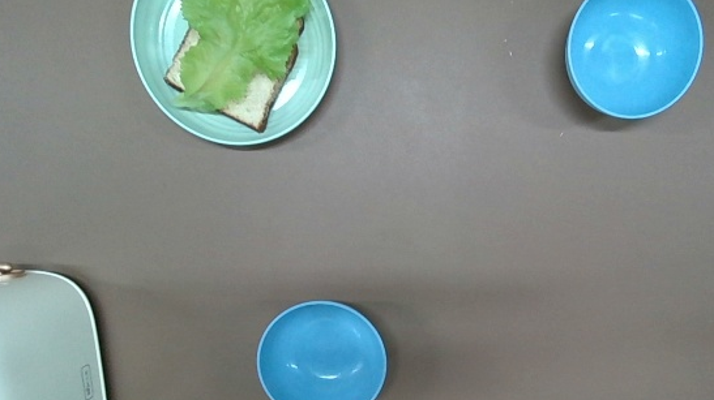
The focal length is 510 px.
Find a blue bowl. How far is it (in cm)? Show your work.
Position in the image: (636, 39)
Edge pixels: (572, 24), (698, 66)
Span in pixels = √((698 − 572)² + (66 − 24)²) = 133 px
Real span ≈ 13.0 cm
Depth = focal length × real span ÷ span in pixels = 510 × 13.0 ÷ 133 = 49.8 cm
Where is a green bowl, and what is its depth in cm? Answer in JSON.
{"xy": [157, 21], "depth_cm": 50.0}
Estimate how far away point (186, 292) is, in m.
0.56
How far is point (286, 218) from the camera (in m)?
0.55
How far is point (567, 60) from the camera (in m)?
0.50
